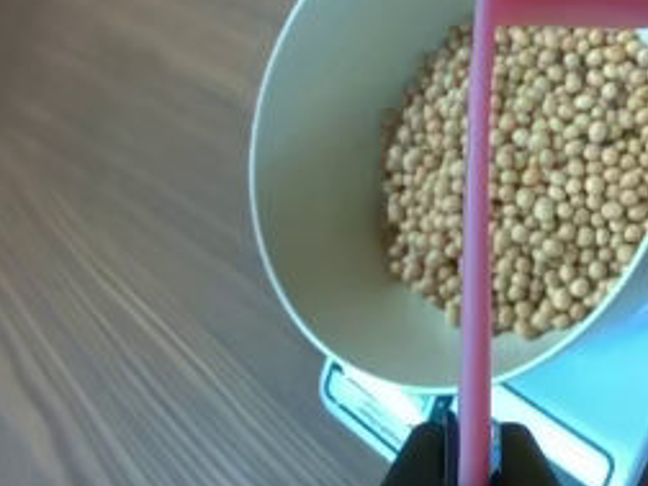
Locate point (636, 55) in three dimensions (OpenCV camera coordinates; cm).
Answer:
(10.7, -6.4, 26.9)

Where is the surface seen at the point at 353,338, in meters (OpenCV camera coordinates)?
(0.011, 0.032, 0.287)

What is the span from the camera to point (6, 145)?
0.68 meters

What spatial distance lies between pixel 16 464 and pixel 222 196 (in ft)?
0.81

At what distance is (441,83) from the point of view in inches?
12.38

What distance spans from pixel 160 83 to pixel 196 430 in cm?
21.6

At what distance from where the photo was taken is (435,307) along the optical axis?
0.31 metres

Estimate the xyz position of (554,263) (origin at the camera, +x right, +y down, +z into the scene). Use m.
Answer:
(0.078, 0.007, 0.276)

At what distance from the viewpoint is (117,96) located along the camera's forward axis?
22.93 inches

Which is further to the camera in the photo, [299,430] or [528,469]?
[299,430]

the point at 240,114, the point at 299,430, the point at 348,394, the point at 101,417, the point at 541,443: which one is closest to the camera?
the point at 541,443

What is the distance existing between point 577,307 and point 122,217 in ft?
1.17

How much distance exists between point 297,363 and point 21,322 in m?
0.27

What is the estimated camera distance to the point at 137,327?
53.1cm

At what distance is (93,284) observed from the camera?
1.872ft

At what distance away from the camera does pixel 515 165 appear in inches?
11.11

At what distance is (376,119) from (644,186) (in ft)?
0.39

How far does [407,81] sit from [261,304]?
0.17 metres

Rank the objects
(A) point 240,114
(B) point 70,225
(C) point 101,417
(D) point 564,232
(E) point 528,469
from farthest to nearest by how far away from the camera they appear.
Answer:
(B) point 70,225 → (C) point 101,417 → (A) point 240,114 → (D) point 564,232 → (E) point 528,469

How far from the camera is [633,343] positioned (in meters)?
0.28

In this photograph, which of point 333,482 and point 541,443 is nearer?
point 541,443

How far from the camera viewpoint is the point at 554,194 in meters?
0.28

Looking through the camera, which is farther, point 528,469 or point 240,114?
point 240,114
